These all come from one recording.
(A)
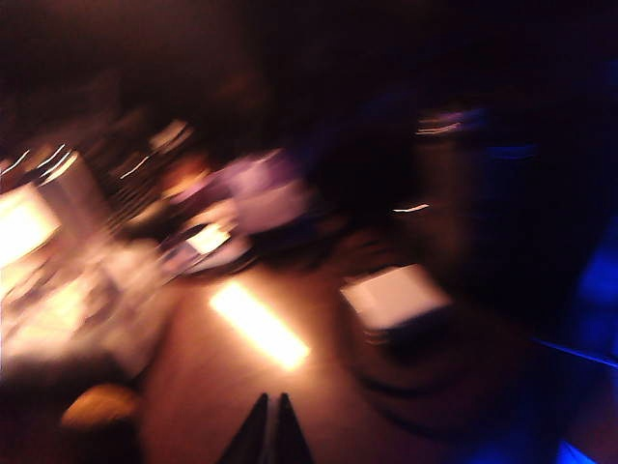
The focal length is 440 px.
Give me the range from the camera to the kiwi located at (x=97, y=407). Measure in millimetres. approximately 402 mm
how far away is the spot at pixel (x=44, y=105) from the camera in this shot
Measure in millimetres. approximately 1177 mm
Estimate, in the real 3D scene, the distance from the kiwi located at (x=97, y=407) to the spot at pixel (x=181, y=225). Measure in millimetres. approximately 375 mm
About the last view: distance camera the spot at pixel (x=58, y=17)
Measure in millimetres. approximately 1048 mm
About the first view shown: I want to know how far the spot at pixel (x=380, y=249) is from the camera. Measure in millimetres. approximately 607 mm
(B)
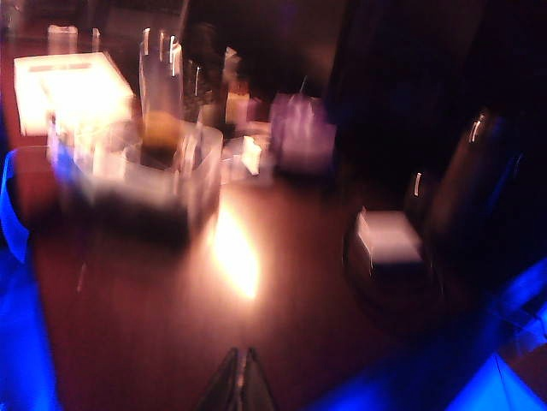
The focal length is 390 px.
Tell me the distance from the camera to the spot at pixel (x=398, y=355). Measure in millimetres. approximately 454 mm
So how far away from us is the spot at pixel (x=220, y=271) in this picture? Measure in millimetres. approximately 531 mm
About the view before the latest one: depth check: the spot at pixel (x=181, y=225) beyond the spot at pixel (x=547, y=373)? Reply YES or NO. YES
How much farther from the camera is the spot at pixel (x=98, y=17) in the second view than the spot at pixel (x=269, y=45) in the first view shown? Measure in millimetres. 350 mm
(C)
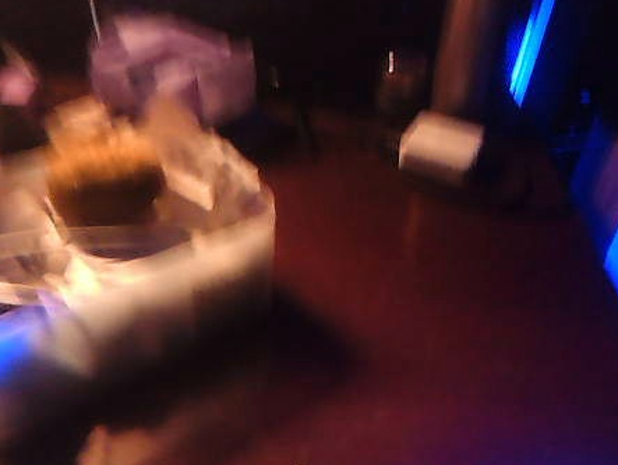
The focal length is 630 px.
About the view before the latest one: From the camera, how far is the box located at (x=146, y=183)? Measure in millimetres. approximately 546 mm
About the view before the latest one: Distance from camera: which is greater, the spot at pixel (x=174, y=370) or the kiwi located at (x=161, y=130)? the kiwi located at (x=161, y=130)
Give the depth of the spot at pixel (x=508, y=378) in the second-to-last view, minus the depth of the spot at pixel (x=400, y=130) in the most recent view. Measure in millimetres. -303 mm
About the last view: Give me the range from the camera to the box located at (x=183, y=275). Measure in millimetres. approximately 392 mm
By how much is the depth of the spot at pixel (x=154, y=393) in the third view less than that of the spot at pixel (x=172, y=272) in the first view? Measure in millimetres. 241 mm
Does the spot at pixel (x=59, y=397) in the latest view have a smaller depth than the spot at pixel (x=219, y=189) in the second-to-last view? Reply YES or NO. YES
